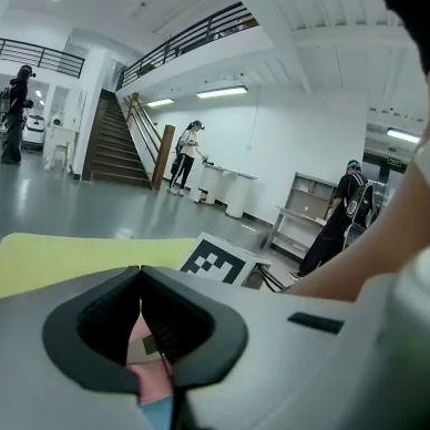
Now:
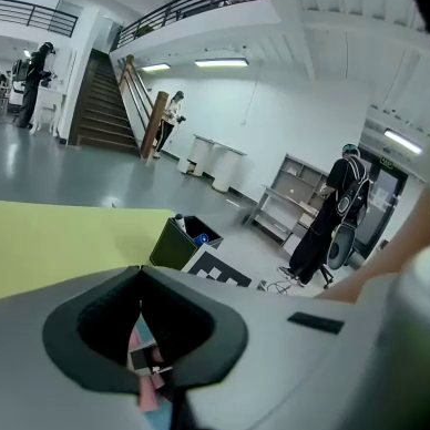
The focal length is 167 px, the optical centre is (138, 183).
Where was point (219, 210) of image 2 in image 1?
[235, 235]
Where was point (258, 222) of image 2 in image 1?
[277, 244]
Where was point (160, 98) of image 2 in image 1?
[167, 131]
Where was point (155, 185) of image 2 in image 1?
[170, 216]
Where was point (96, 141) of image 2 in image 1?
[109, 175]
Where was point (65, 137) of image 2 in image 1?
[79, 173]
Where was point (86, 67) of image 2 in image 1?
[97, 105]
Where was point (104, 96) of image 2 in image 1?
[114, 133]
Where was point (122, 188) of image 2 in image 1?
[136, 220]
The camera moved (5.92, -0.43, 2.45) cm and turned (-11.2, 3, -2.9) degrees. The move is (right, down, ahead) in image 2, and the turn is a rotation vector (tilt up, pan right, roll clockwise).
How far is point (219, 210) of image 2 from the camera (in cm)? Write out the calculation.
In image 1: (235, 235)
Lens distortion: too large to triangulate
Depth ≈ 196.1 cm
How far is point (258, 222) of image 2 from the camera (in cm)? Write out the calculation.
In image 1: (277, 244)
Lens distortion: too large to triangulate
Depth ≈ 241.7 cm
